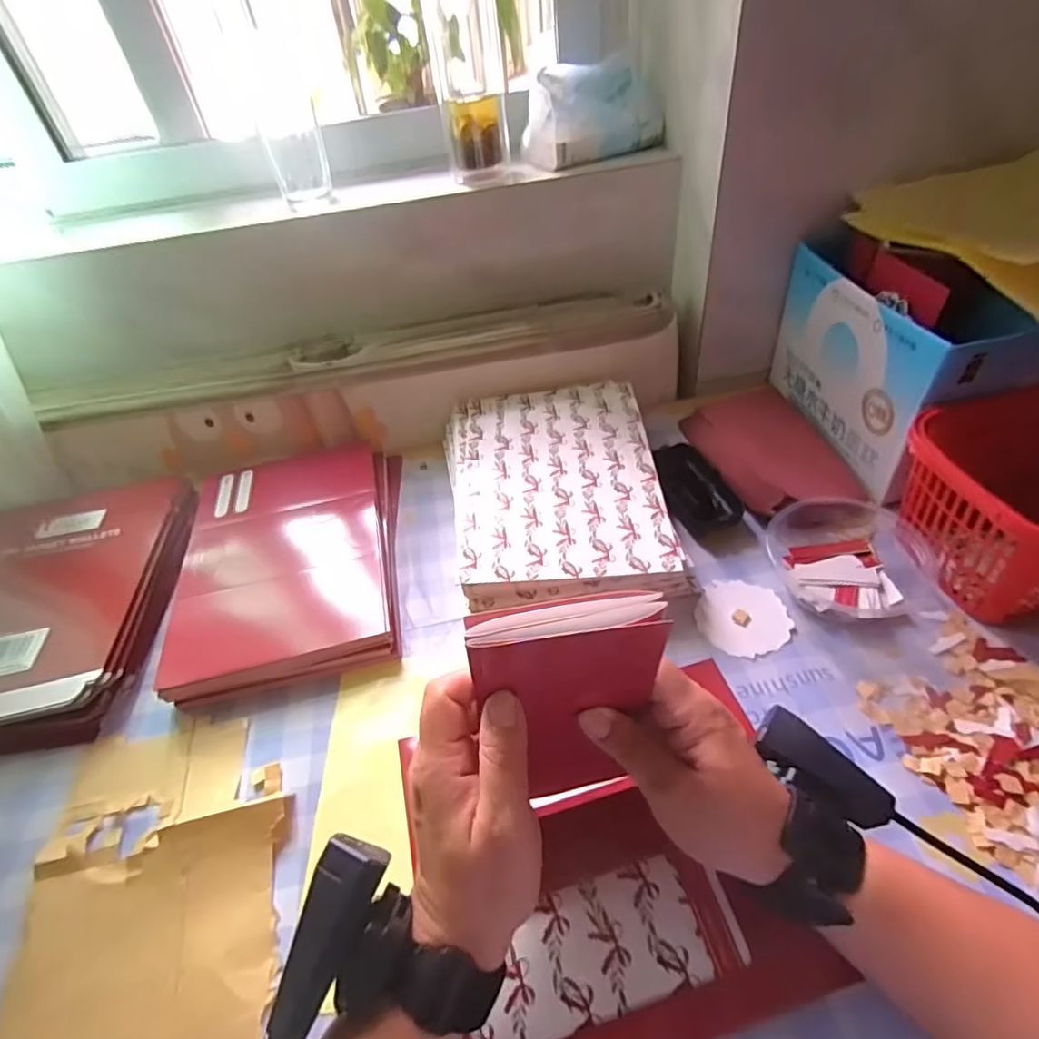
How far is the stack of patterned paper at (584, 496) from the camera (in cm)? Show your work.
Opposite edges: (458, 580), (687, 557)
Real span ≈ 21.6 cm
Span in the image = √((687 − 458)² + (580 − 557)²) = 230 px
Focal length ≈ 580 px
Depth = focal length × real span / span in the image = 580 × 21.6 / 230 = 54.5 cm
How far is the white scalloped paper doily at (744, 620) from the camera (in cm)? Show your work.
Opposite edges: (695, 620), (793, 620)
Real span ≈ 7.7 cm
Span in the image = 793 − 695 = 98 px
Depth = focal length × real span / span in the image = 580 × 7.7 / 98 = 45.6 cm
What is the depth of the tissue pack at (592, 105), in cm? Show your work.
Opposite edges: (522, 134), (664, 134)
Real span ≈ 14.6 cm
Span in the image = 664 − 522 = 142 px
Depth = focal length × real span / span in the image = 580 × 14.6 / 142 = 59.6 cm
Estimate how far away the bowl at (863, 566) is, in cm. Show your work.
Opposite edges: (766, 528), (938, 598)
Real span ≈ 14.9 cm
Span in the image = √((938 − 766)² + (598 − 528)²) = 186 px
Depth = focal length × real span / span in the image = 580 × 14.9 / 186 = 46.5 cm
